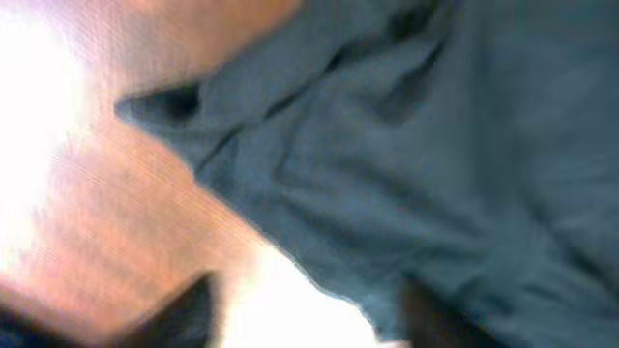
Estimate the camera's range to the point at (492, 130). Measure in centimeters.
18.2 cm.
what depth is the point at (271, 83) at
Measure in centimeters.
16.4 cm.
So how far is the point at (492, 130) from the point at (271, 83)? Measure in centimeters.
13.0 cm.
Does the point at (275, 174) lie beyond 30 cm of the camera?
Nope.
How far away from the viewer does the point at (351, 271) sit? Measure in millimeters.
211 mm.
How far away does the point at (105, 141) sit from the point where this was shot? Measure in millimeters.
171 mm.
